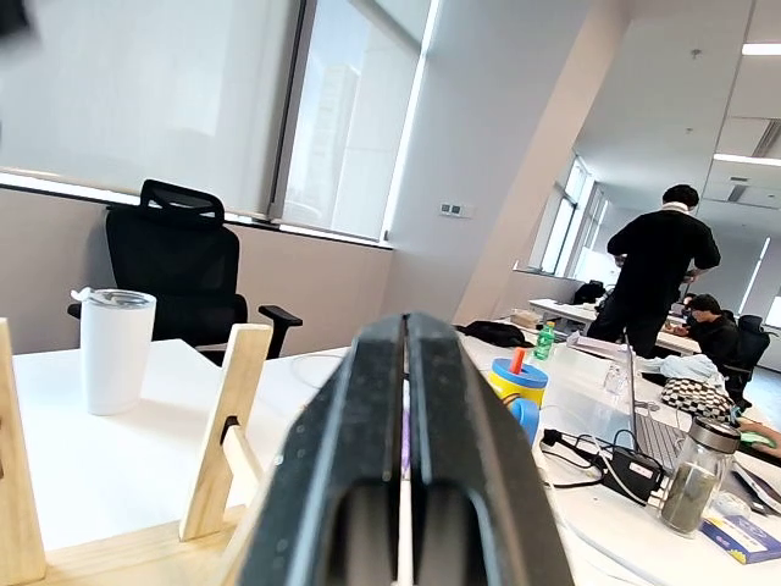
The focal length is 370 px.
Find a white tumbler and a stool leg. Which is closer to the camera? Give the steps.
White tumbler: pixel (116, 347), depth ≈ 51.3 cm
Stool leg: pixel (228, 427), depth ≈ 25.0 cm
Compare the depths: 25.0 < 51.3
Closer: stool leg
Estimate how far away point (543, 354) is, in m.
1.41
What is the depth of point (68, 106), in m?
1.26
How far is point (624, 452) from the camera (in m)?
0.66
